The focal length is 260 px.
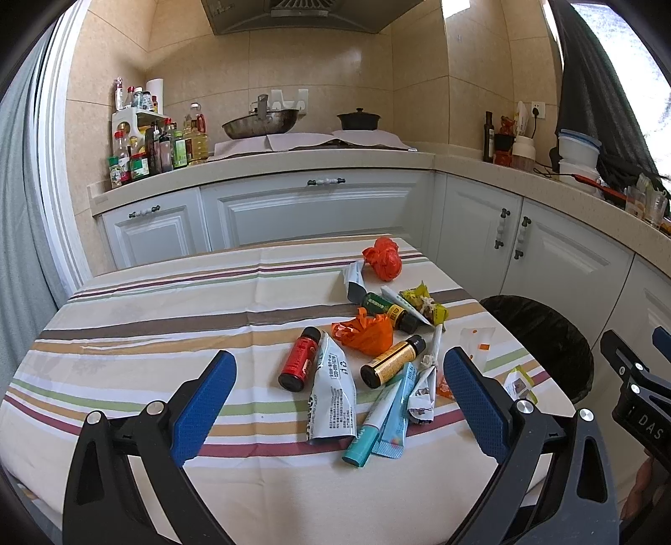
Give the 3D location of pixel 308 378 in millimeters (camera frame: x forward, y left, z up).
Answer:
(225, 29, -89)

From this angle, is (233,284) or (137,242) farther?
(137,242)

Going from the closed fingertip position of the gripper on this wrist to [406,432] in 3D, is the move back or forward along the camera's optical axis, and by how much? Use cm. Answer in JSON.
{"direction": "forward", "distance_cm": 3.8}

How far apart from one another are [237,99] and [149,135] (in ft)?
1.86

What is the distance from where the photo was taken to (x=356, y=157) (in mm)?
744

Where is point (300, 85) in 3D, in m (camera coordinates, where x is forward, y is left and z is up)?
(1.015, 0.196, 0.996)

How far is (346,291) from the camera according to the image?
14.13 inches

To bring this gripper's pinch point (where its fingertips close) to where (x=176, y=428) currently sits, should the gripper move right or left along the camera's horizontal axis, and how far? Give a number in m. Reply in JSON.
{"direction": "left", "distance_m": 0.051}

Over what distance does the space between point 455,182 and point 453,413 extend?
0.80 m

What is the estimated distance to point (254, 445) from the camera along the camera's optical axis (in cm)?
16.1

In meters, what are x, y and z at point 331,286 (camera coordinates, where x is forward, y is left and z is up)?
(0.372, 0.010, -0.006)

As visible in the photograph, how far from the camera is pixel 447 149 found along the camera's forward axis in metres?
0.89

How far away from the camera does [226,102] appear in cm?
95.7

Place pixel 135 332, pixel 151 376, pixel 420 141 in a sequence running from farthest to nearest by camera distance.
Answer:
pixel 420 141 > pixel 135 332 > pixel 151 376

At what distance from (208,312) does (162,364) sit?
104 mm

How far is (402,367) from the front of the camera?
220mm

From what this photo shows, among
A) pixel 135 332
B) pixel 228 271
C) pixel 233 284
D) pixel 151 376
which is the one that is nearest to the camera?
pixel 151 376

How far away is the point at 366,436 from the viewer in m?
0.16

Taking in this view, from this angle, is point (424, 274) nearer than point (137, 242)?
Yes

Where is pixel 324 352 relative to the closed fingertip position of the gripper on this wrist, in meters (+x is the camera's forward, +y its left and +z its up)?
(0.082, 0.012, -0.025)

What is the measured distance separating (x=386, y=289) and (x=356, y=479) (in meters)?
0.23

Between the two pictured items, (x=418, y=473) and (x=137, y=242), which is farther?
(x=137, y=242)

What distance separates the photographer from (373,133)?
884mm

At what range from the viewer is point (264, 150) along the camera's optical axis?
0.74 meters

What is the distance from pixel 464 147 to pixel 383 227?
0.53 metres

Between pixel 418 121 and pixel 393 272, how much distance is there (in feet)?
3.42

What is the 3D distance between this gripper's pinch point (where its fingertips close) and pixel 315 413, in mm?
80
